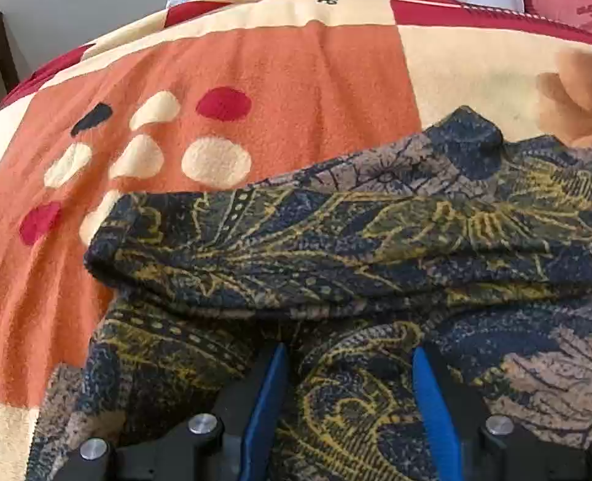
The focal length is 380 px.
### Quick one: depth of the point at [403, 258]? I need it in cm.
Roughly 11.5 centimeters.

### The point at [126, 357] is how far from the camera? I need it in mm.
The depth is 91 millimeters.

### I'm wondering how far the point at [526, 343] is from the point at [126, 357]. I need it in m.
It's about 0.119 meters.

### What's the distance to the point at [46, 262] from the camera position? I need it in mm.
143 millimeters or so.

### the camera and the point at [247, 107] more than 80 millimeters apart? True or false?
True

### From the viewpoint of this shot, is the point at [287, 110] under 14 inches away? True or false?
True

